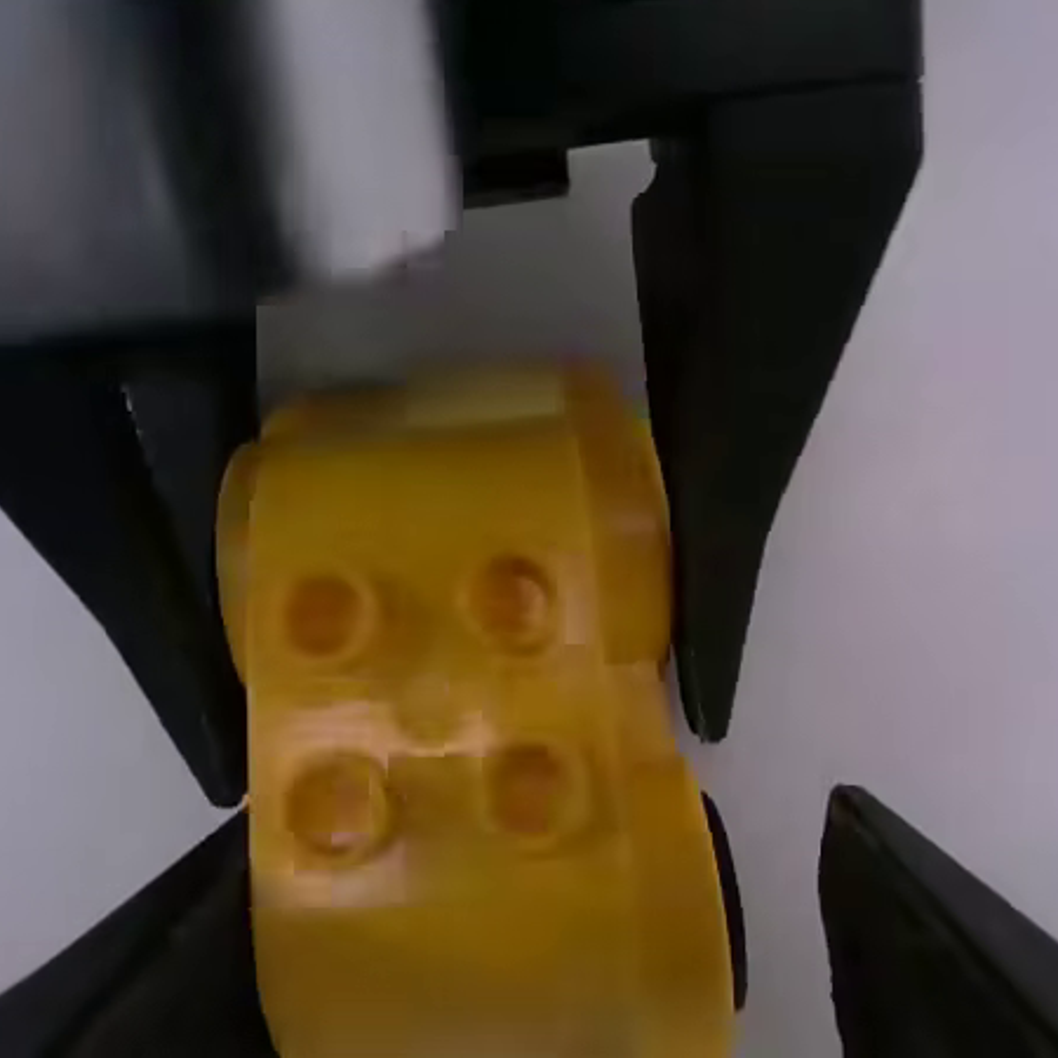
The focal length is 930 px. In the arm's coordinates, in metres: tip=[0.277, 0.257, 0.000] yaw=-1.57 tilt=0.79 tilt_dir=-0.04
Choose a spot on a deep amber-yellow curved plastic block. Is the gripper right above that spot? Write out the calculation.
Deep amber-yellow curved plastic block: at (480, 856)
Where the gripper would land: (566, 842)
Error right in the picture ~ -0.008 m
Error up in the picture ~ -0.001 m
Picture right, in the arm's axes = (cos(yaw), sin(yaw)) = (cos(-1.57), sin(-1.57)) = (0.001, -1.000)
Picture up, in the arm's axes = (-sin(yaw), cos(yaw)) = (1.000, 0.001)
Move = error right * picture right + error up * picture up = -0.008 * (0.001, -1.000) + (-0.001) * (1.000, 0.001) = (-0.001, 0.008) m
Target = tip + move = (0.277, 0.257) + (-0.001, 0.008) = (0.276, 0.265) m
Length of the move = sqrt((-0.001)**2 + 0.008**2) = 0.008 m
Lined up (within 0.02 m)? 0.008 < 0.02, so yes
